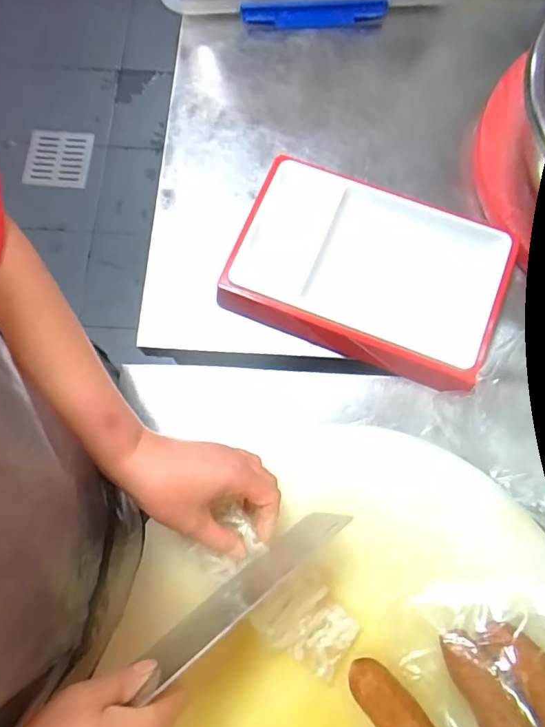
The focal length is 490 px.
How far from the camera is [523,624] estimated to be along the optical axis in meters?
0.379

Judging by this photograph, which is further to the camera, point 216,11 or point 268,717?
point 216,11

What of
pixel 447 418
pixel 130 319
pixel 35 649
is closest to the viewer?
pixel 35 649

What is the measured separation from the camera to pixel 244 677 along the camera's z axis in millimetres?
400

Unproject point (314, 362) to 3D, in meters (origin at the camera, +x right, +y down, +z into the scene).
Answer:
(0.047, -0.001, 0.546)

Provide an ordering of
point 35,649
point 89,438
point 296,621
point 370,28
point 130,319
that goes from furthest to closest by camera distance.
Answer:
1. point 130,319
2. point 370,28
3. point 296,621
4. point 89,438
5. point 35,649

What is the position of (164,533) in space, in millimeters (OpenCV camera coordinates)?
(-98, 154, 442)

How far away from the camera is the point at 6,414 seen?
0.744 ft

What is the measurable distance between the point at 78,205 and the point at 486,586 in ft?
5.519

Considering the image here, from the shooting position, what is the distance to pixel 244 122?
63.2cm

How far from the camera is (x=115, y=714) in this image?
269 mm

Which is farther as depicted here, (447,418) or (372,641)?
(447,418)

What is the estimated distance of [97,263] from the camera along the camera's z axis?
5.120 ft

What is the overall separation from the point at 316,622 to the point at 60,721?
0.685 feet

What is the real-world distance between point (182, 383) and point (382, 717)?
1.165 feet

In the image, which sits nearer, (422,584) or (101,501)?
(101,501)

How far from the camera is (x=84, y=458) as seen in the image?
32.9 centimetres

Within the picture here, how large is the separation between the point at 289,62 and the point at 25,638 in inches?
27.52

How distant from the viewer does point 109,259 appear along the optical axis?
155.1 cm

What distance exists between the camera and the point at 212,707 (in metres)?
0.394

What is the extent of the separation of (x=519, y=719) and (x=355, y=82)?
2.289 ft

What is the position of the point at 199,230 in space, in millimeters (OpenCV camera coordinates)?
(-90, -165, 606)

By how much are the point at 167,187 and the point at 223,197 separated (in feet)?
0.234
